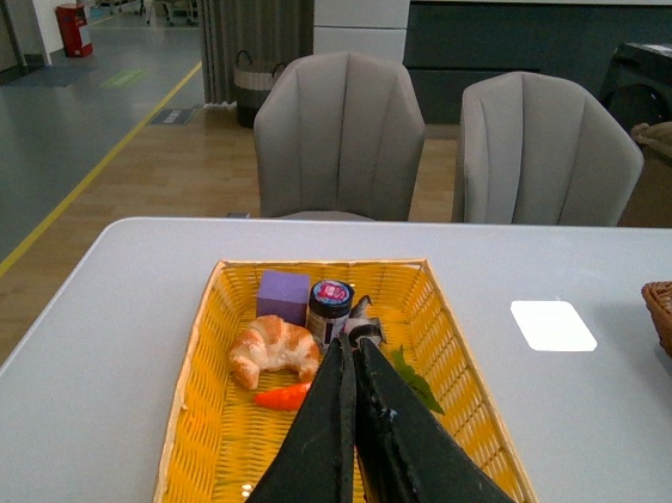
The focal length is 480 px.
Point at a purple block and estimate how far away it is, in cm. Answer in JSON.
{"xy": [283, 290], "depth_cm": 54.8}
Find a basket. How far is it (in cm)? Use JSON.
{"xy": [666, 299], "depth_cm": 59.0}
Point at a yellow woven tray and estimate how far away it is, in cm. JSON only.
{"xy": [223, 437], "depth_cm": 44.8}
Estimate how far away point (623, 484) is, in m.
0.43
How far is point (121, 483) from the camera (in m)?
0.43
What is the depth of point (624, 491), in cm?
42.5
